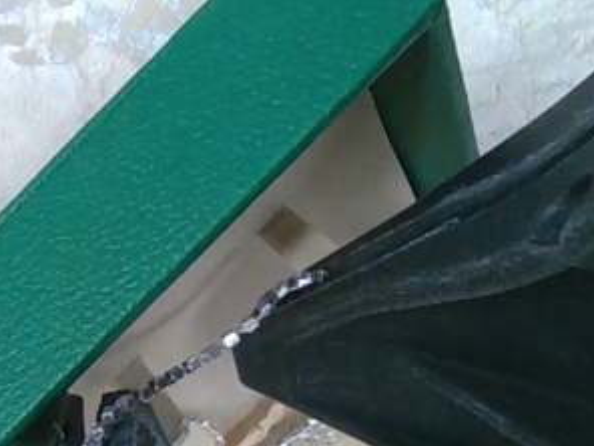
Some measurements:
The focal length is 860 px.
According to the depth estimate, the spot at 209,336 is 16.4 cm from the camera.
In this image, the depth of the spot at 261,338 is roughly 14.2 cm.
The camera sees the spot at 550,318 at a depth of 11.0 cm.
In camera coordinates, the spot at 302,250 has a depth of 16.3 cm.
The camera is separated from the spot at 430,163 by 16.1 cm.
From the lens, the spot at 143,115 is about 12.4 cm away.
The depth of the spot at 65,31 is 34.9 cm.
